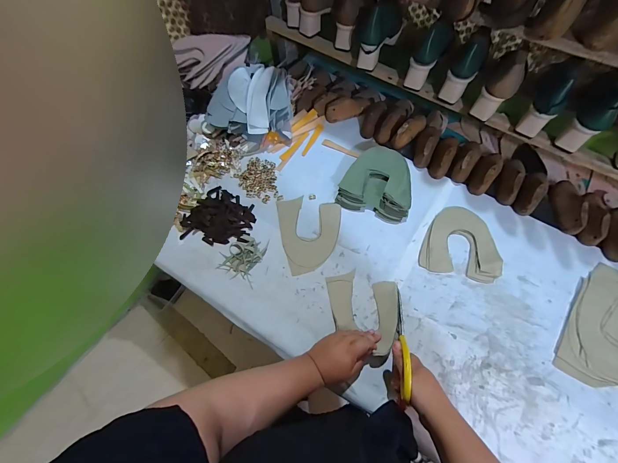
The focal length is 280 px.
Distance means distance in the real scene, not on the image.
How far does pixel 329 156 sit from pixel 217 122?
0.325 m

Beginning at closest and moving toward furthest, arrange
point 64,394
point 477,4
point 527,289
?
point 477,4 → point 527,289 → point 64,394

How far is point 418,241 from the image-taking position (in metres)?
0.661

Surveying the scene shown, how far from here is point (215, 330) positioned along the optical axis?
132.9cm

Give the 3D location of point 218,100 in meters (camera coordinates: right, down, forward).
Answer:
(-0.245, -0.356, 0.766)

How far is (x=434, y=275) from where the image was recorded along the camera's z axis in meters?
0.626

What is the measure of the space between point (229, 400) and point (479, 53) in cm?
82.6

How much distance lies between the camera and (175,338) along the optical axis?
4.457 ft

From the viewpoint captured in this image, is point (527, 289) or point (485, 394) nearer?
point (485, 394)

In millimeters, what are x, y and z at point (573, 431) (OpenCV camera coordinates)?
(465, 351, 498)

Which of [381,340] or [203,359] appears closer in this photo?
[381,340]

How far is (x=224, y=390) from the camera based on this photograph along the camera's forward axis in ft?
1.247

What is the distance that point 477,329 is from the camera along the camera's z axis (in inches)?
22.56

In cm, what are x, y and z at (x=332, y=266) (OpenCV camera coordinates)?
(5.5, 8.0, 64.6)

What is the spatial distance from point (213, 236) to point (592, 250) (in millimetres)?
873

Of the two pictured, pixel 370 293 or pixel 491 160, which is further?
pixel 491 160

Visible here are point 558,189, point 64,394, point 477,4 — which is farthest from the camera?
point 64,394

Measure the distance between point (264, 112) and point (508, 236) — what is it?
0.667 meters

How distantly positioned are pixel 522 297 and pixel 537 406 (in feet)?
0.664

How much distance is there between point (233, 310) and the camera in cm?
60.5

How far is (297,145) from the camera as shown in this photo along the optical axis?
2.642 ft

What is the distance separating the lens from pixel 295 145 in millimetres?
805

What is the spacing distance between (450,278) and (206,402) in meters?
0.528
